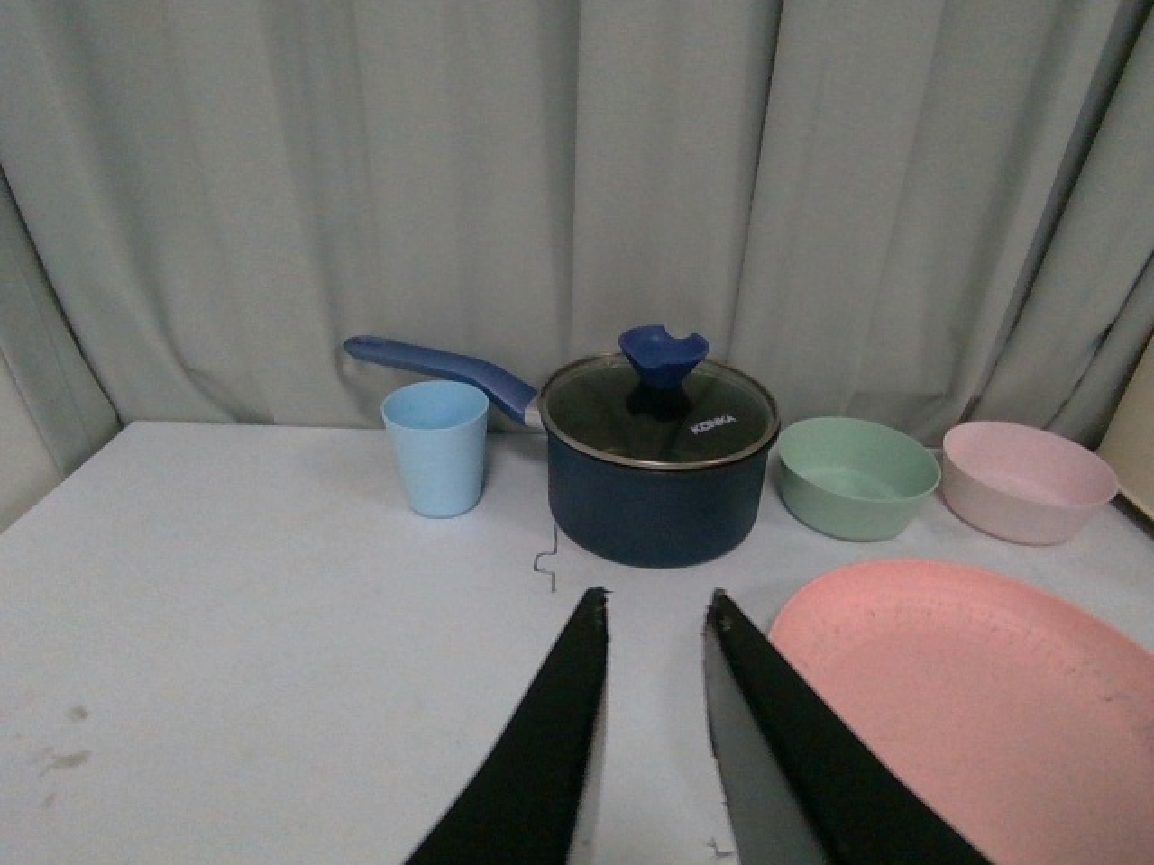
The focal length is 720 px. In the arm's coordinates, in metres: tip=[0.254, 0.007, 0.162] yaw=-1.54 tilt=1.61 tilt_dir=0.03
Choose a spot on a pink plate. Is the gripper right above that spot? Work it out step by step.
Pink plate: at (976, 694)
Where the gripper would land: below the picture
Offset right in the picture ≈ 0.224 m
Offset up in the picture ≈ 0.207 m
Picture right, in the arm's axes = (cos(yaw), sin(yaw)) = (cos(-1.54), sin(-1.54)) = (0.031, -1.000)
Picture up, in the arm's axes = (-sin(yaw), cos(yaw)) = (1.000, 0.031)
Move = offset right · picture right + offset up · picture up = 0.224 · (0.031, -1.000) + 0.207 · (1.000, 0.031) = (0.214, -0.218) m
Goal = tip + move = (0.254, 0.007) + (0.214, -0.218) = (0.468, -0.211) m
Length of the move = √(0.214² + (-0.218)²) = 0.305 m
Lined up (within 0.02 m)? 0.305 ≥ 0.02, so no
